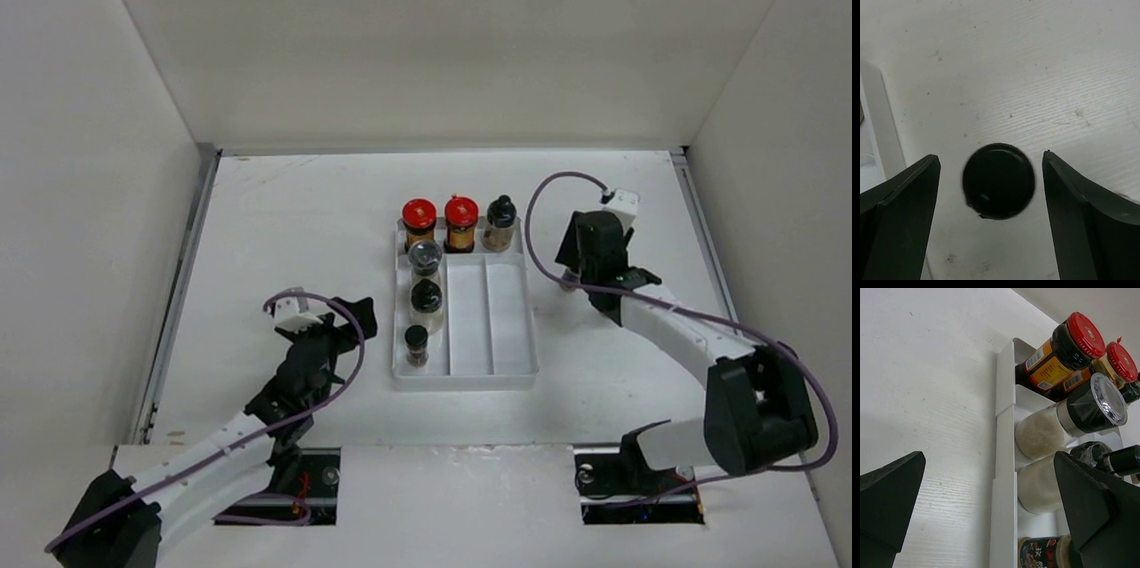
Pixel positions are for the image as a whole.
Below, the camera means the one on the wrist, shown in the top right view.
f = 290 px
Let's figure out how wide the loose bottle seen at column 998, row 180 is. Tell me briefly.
Probably around 3.8 centimetres.
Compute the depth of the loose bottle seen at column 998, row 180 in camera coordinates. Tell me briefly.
The camera is 14.8 centimetres from the loose bottle seen at column 998, row 180.
